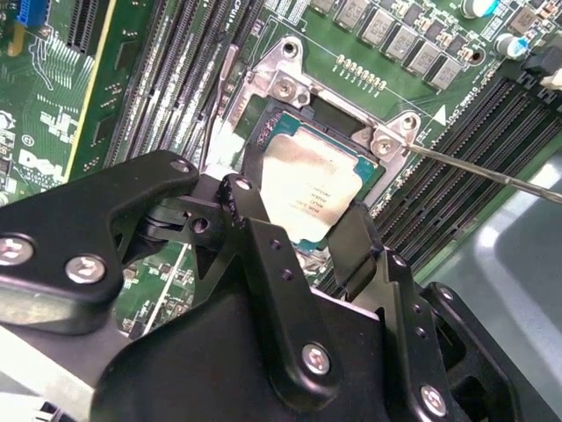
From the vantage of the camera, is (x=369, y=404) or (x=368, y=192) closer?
(x=369, y=404)

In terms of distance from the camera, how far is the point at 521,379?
8.9cm

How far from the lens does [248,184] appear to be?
0.116 metres

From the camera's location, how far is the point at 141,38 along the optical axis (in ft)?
0.412

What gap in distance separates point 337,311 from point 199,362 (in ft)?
0.131

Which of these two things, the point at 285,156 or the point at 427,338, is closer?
the point at 427,338

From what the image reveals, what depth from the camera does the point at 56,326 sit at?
5.8 cm

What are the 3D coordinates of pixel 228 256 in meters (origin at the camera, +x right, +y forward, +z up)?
(-0.014, 0.094, -0.013)

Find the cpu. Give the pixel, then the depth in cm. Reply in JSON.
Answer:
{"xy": [312, 181], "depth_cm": 14.6}

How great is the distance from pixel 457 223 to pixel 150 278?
16.3 centimetres

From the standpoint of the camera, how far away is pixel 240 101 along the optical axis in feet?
0.461

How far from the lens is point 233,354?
0.063 metres

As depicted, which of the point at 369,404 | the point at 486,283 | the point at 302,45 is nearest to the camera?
the point at 369,404

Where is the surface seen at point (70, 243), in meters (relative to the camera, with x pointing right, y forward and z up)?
(-0.039, 0.064, -0.006)

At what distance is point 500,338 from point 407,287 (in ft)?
0.218

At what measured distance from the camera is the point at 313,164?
0.472 ft

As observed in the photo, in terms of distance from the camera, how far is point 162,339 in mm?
60

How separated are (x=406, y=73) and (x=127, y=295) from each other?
184mm
